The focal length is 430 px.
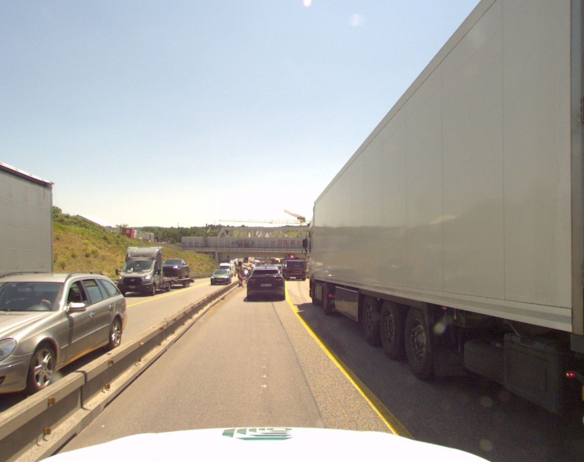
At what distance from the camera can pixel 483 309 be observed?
13.2 ft

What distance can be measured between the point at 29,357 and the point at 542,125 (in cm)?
569

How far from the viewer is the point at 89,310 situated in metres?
6.57

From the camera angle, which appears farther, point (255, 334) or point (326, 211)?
point (326, 211)

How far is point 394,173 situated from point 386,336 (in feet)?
8.74

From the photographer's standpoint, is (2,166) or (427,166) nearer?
(427,166)

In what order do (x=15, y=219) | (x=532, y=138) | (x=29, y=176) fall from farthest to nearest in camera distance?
(x=29, y=176) > (x=15, y=219) > (x=532, y=138)

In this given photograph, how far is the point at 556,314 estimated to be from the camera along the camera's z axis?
10.1 ft

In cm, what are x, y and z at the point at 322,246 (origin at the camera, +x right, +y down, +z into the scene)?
(92, 53, 1400)

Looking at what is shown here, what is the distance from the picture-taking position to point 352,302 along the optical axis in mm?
9458

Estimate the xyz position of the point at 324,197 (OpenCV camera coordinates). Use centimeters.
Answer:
(97, -100, 1370)

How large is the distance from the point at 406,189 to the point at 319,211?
889 cm

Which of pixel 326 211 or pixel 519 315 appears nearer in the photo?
pixel 519 315

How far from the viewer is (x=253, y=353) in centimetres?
742

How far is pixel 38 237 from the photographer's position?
11.3m

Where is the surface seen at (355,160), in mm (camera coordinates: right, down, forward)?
(1297, -1439, 9409)

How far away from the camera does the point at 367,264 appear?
821 cm

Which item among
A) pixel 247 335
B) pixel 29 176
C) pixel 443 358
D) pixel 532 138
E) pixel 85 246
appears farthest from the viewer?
pixel 85 246

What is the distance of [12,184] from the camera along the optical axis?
1008 centimetres

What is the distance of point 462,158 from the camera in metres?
4.55

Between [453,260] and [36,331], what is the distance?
5.07 metres

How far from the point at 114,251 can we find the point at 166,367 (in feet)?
168

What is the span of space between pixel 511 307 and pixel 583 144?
1308 millimetres
